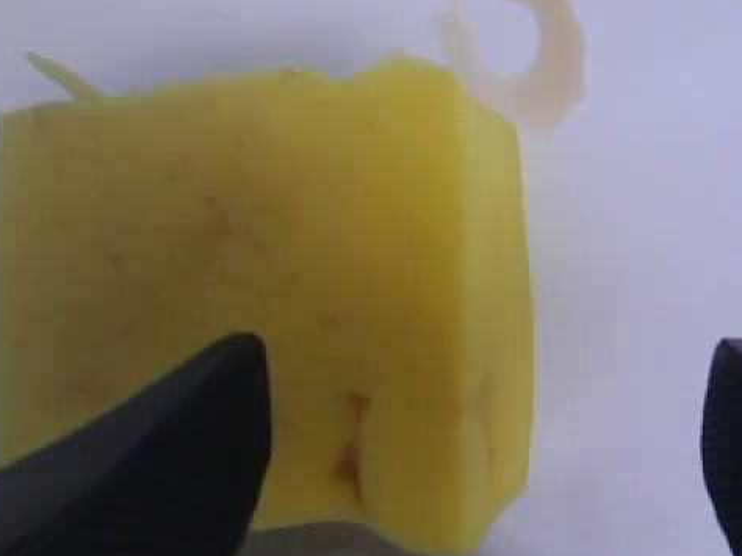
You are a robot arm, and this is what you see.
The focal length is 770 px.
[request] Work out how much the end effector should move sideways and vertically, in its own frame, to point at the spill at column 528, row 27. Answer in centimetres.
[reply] You'd move 1.4 centimetres to the right and 4.8 centimetres up.
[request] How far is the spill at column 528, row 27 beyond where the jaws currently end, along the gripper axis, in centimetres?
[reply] I'd say 12.0 centimetres.
